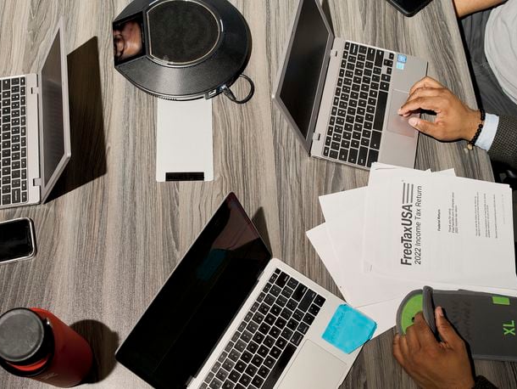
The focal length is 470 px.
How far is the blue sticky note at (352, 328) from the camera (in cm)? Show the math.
Opposite edges: (331, 316), (370, 339)
Physical size ≈ 9.7 cm
Apparent size = √((370 - 331)² + (339 - 316)²) = 45 px
Depth = focal length × physical size / apparent size = 470 × 9.7 / 45 = 101.3 cm
